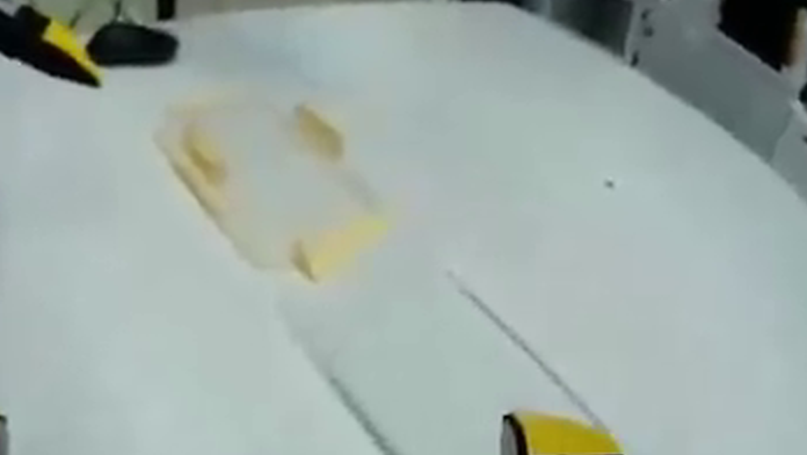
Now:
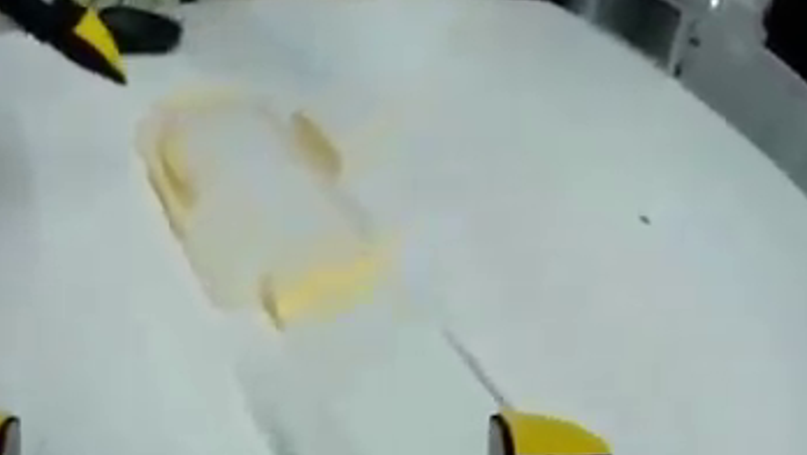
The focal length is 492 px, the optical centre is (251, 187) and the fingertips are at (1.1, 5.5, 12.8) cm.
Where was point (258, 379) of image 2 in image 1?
[303, 324]
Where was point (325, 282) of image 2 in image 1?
[347, 244]
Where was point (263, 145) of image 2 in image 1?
[272, 134]
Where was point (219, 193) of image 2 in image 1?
[244, 175]
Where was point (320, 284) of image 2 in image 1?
[343, 247]
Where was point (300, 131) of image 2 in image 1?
[303, 121]
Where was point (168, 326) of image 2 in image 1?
[216, 287]
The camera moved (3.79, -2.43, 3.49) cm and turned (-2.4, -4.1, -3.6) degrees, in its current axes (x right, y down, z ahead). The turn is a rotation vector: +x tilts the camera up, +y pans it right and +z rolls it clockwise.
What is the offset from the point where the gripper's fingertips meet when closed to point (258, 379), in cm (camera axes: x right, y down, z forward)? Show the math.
Same point in image 1: (303, 324)
Lens distortion: small
Corrected for the turn = (303, 324) rotated by (2.4, 4.1, 3.6) degrees = (330, 307)
Shift in x = 330 - 258 = 72 px
Pixels from centre = 330 - 251 = 79 px
Depth = (focal length * move right - pixels from centre * move ahead) / shift = (492 * 3.79 - 79 * 3.49) / 72 = (1864.68 - 275.71) / 72 = 1588.97 / 72 = 22.1 cm
Right of the camera: about 0.4 cm
Down from the camera: about 9.1 cm
Offset = (right, down, depth) - fingertips = (0.4, 9.1, 22.1) - (1.1, 5.5, 12.8) = (-0.7, 3.6, 9.3) cm
Between the fingers? no
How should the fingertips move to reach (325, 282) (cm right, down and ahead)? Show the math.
Same point in image 1: (347, 244)
Lens distortion: small
Corrected for the turn = (347, 244) rotated by (2.4, 4.1, 3.6) degrees = (380, 231)
Shift in x = 380 - 325 = 55 px
Pixels from centre = 380 - 251 = 129 px
Depth = (focal length * move right - pixels from centre * move ahead) / shift = (492 * 3.79 - 129 * 3.49) / 55 = (1864.68 - 450.21) / 55 = 1414.47 / 55 = 25.7 cm
Right of the camera: about 4.0 cm
Down from the camera: about 5.0 cm
Offset = (right, down, depth) - fingertips = (4.0, 5.0, 25.7) - (1.1, 5.5, 12.8) = (2.9, -0.5, 12.9) cm
Between the fingers? no
